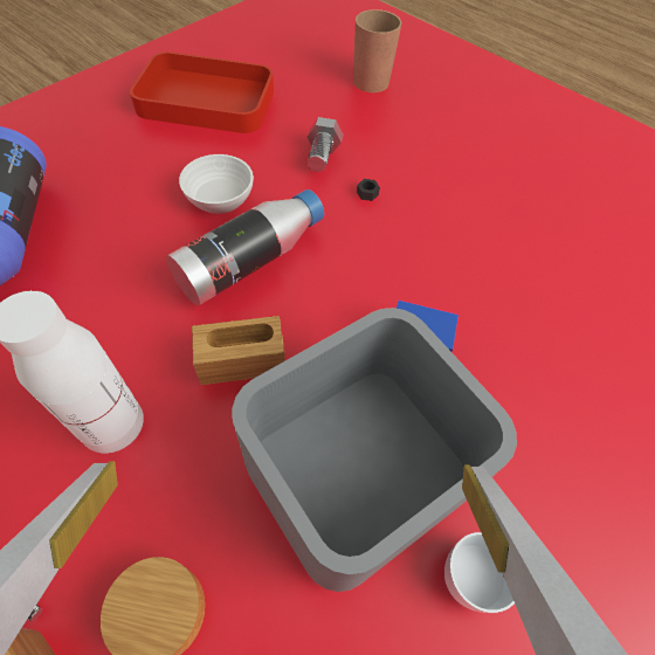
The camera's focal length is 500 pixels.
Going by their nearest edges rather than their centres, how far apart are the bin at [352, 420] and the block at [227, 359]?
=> Roughly 30 mm
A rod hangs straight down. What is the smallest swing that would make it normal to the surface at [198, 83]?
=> Roughly 0°
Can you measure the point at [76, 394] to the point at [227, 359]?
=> Roughly 102 mm
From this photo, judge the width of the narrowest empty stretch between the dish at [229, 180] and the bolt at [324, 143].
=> Roughly 57 mm
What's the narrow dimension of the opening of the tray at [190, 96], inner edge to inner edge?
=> Roughly 89 mm
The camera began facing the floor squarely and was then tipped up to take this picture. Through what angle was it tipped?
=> Roughly 33°
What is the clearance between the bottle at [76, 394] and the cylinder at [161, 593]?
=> Roughly 80 mm
